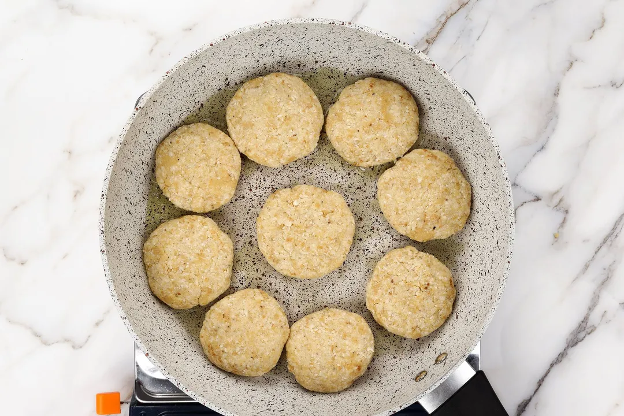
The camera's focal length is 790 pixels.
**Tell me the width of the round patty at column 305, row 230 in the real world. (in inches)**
2.5 inches

